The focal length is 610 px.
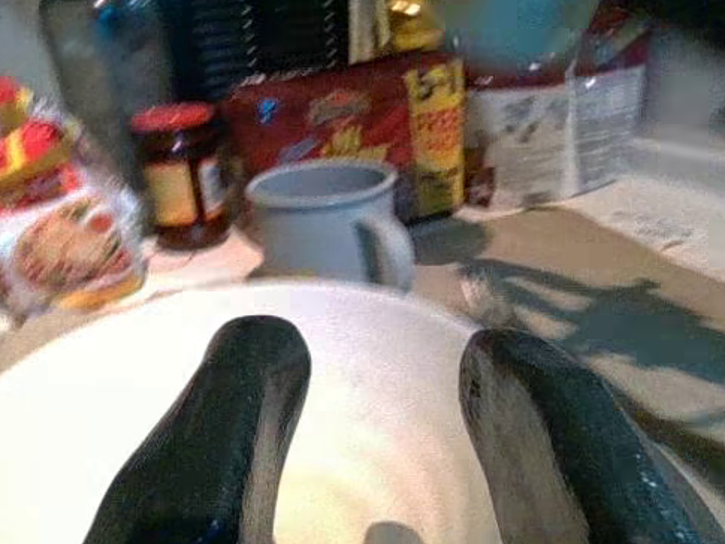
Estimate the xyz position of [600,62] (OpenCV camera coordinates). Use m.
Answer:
(0.186, -0.165, 0.492)

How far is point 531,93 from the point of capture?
18.61 inches

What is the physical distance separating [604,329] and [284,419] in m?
0.263

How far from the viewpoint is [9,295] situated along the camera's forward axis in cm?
35.7

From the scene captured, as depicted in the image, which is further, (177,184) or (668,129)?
(668,129)

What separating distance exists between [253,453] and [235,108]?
390mm

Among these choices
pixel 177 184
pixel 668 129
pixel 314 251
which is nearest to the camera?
pixel 314 251

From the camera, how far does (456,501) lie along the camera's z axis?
16.9 cm

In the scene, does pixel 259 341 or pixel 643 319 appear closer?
pixel 259 341

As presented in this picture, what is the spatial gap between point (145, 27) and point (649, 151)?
1.398 feet

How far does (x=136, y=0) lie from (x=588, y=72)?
13.92 inches

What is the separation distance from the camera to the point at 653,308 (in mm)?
334

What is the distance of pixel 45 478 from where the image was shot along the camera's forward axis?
17.2 centimetres

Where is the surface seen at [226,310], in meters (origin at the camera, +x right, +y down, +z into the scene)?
(-0.051, 0.014, 0.224)

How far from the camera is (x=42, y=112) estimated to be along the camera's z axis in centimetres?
36.2

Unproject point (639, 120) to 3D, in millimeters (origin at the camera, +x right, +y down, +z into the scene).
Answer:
(241, -132, 547)

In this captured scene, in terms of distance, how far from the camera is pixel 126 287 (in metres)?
0.396

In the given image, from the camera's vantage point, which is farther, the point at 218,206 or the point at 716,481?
the point at 218,206

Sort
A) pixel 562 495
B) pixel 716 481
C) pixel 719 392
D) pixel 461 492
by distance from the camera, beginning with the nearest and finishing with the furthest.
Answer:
1. pixel 562 495
2. pixel 461 492
3. pixel 716 481
4. pixel 719 392

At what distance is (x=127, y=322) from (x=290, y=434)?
0.139 meters

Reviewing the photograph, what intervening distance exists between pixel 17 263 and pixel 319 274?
0.187m

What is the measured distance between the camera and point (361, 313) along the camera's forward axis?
0.694ft

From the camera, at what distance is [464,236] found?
447mm
